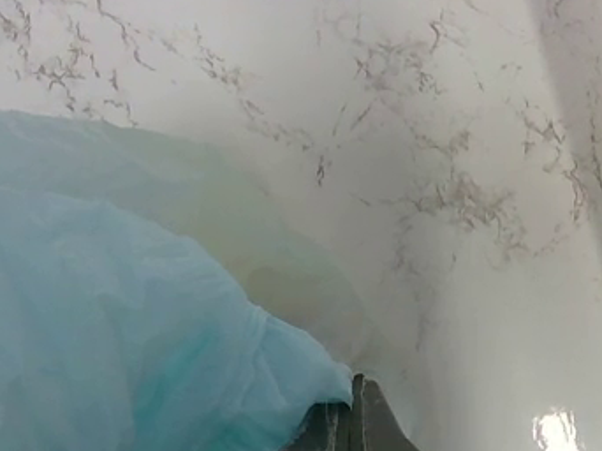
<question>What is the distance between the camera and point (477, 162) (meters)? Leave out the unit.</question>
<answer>0.294</answer>
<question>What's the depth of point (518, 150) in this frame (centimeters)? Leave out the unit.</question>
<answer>29.1</answer>
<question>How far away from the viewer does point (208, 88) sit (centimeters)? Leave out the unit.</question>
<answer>33.3</answer>
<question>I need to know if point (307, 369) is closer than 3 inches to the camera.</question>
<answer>no</answer>
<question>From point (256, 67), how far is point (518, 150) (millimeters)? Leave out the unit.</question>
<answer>125</answer>
